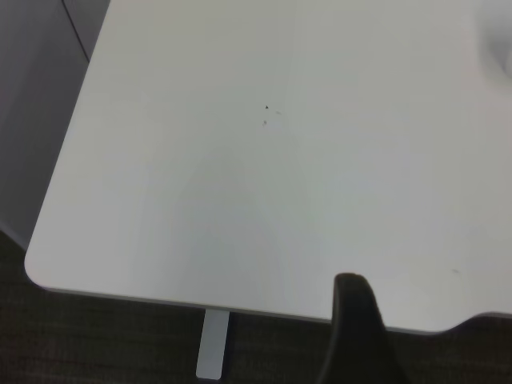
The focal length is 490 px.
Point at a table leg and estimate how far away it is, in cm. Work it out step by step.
Location: (210, 358)
Edge pixels: (201, 343), (224, 346)
Span in pixels = √((224 − 201)² + (346 − 343)²) = 23 px
Physical span ≈ 6.4 cm
Distance = focal length × physical span / span in pixels = 490 × 6.4 / 23 = 136.3 cm
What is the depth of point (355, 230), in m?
0.507
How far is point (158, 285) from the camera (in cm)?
48.0
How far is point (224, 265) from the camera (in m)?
0.489
